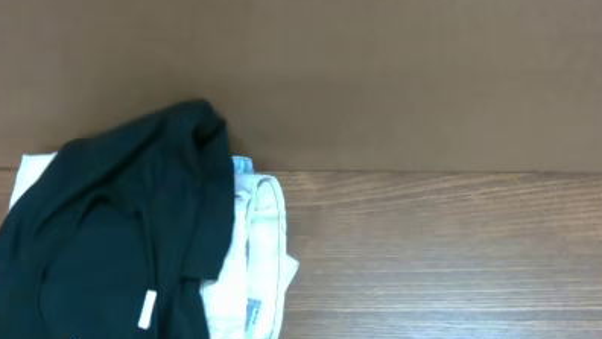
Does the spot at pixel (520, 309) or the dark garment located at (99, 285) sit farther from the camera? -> the spot at pixel (520, 309)
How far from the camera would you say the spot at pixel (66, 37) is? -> about 37.8 centimetres
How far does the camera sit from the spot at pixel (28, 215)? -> about 40.7 centimetres
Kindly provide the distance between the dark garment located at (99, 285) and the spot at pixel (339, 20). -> about 26.4 centimetres
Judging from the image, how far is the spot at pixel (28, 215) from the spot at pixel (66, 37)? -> about 14.5 centimetres
